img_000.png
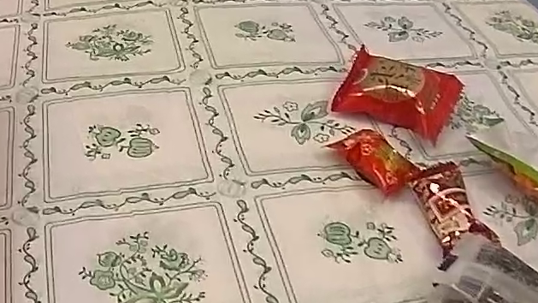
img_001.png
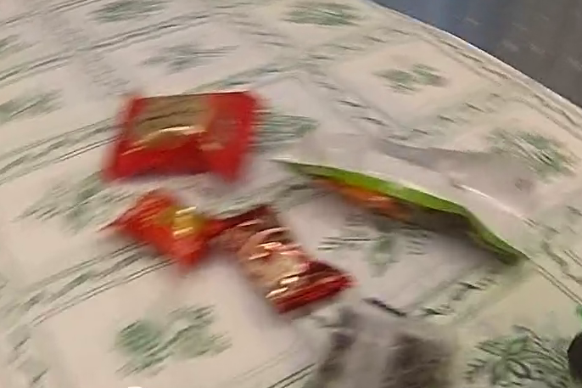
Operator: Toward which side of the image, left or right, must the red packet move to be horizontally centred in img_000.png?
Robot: left
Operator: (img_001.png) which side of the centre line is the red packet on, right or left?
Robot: left
